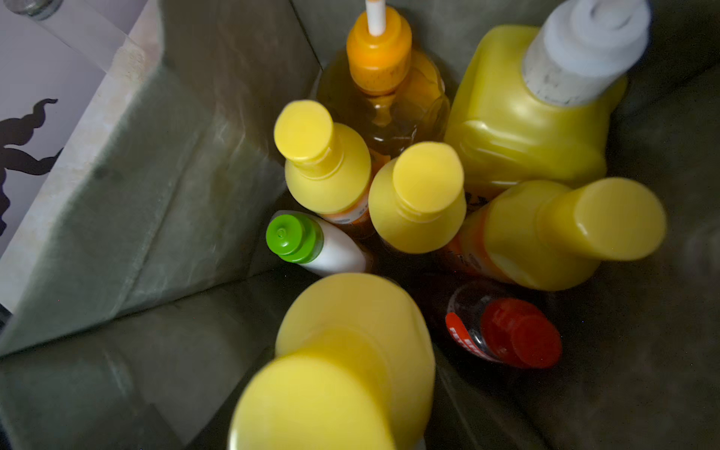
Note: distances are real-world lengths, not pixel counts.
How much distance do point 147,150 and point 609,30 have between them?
0.175 metres

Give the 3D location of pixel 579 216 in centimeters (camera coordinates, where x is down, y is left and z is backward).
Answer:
(0.0, -8.4, -9.2)

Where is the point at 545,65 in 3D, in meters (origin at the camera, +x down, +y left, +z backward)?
(-0.057, -0.079, -0.102)

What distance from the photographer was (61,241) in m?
0.087

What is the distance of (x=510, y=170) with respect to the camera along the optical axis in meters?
0.136

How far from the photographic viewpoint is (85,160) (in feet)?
0.282

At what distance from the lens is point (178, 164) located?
0.362ft

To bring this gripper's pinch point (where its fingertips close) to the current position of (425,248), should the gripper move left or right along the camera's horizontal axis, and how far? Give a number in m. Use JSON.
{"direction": "right", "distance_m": 0.041}

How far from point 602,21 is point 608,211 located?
0.063 metres

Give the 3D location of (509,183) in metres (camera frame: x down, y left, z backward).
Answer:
(-0.018, -0.091, -0.144)

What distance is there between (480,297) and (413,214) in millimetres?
73

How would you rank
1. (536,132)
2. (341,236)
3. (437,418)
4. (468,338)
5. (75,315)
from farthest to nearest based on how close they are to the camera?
(341,236) → (468,338) → (536,132) → (75,315) → (437,418)

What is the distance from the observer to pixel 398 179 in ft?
0.347

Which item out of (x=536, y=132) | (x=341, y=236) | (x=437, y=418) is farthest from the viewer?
(x=341, y=236)

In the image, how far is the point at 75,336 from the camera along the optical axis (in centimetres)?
10.2

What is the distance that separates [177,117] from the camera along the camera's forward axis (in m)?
0.102

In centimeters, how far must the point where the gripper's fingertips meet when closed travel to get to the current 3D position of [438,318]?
10.3

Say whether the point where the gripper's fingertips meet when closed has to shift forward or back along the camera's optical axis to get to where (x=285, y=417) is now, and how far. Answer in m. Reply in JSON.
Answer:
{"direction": "back", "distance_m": 0.046}

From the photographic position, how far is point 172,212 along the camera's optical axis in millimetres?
117

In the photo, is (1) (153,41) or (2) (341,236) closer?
(1) (153,41)

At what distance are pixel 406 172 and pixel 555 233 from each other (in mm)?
66

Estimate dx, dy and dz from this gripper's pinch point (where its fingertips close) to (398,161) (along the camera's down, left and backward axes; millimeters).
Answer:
(-72, -19, -11)

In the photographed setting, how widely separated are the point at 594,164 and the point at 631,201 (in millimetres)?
50

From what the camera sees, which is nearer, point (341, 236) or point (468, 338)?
point (468, 338)

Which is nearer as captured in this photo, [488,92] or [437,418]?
[437,418]

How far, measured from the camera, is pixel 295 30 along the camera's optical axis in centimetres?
16.3

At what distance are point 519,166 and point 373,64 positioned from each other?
0.304 ft
